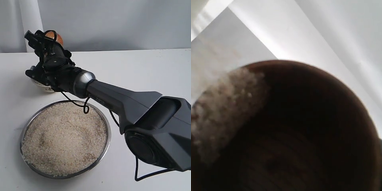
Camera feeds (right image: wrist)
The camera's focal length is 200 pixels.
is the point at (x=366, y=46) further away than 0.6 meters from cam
No
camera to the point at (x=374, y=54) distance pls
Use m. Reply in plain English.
I'd say 0.312 meters.
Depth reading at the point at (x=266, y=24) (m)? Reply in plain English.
I'd estimate 0.284 meters.
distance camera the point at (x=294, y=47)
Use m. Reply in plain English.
Its depth is about 0.293 meters.
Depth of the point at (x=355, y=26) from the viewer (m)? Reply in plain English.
About 0.305 meters from the camera.
